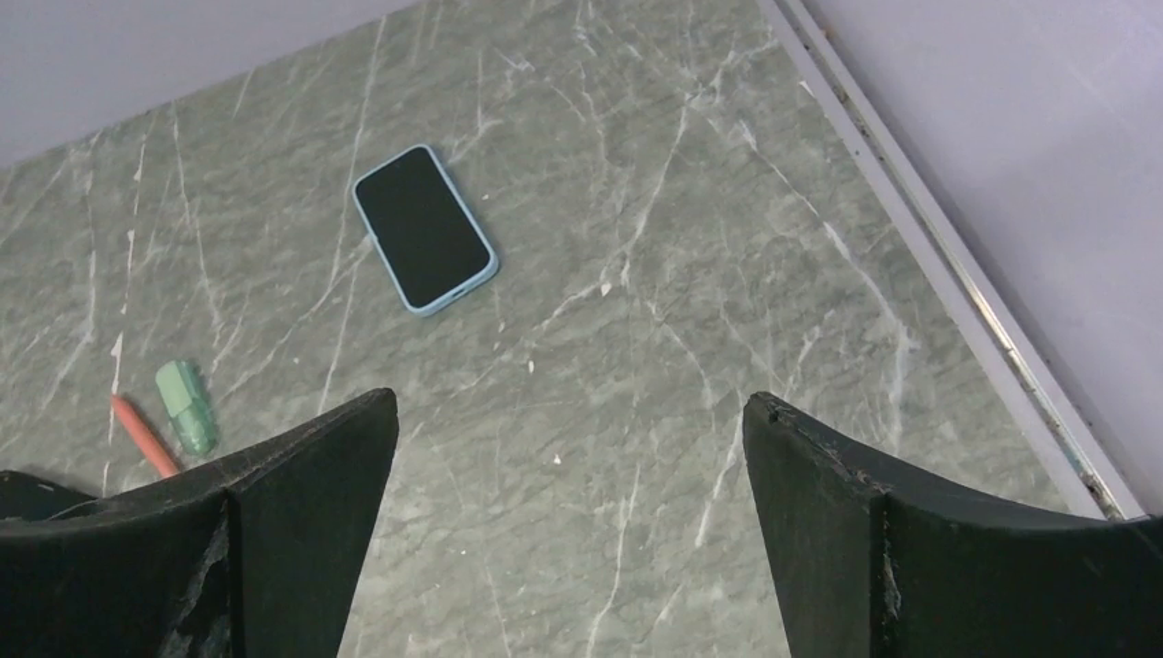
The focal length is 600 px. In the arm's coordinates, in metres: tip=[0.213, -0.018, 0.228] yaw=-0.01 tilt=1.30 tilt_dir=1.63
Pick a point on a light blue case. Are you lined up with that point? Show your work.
Light blue case: pixel (486, 273)
Going straight down, the gripper lands at: (671, 512)
Offset right in the image ≈ -0.126 m
Offset up in the image ≈ 0.170 m
Image right, in the arm's axes = (cos(yaw), sin(yaw)) = (cos(-0.01), sin(-0.01)) = (1.000, -0.010)
Image up, in the arm's axes = (-sin(yaw), cos(yaw)) = (0.010, 1.000)
Move = offset right × image right + offset up × image up = -0.126 × (1.000, -0.010) + 0.170 × (0.010, 1.000) = (-0.124, 0.171) m
Goal = tip + move = (0.213, -0.018) + (-0.124, 0.171) = (0.089, 0.153) m
Length of the move = √((-0.124)² + 0.171²) = 0.211 m
Lined up (within 0.02 m)? 0.211 ≥ 0.02, so no
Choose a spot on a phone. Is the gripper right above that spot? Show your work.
Phone: pixel (434, 247)
Going straight down, the gripper lands at: (671, 512)
Offset right in the image ≈ -0.167 m
Offset up in the image ≈ 0.194 m
Image right, in the arm's axes = (cos(yaw), sin(yaw)) = (cos(-0.01), sin(-0.01)) = (1.000, -0.010)
Image up, in the arm's axes = (-sin(yaw), cos(yaw)) = (0.010, 1.000)
Move = offset right × image right + offset up × image up = -0.167 × (1.000, -0.010) + 0.194 × (0.010, 1.000) = (-0.165, 0.196) m
Goal = tip + move = (0.213, -0.018) + (-0.165, 0.196) = (0.048, 0.178) m
Length of the move = √((-0.165)² + 0.196²) = 0.256 m
Lined up (within 0.02 m)? 0.256 ≥ 0.02, so no
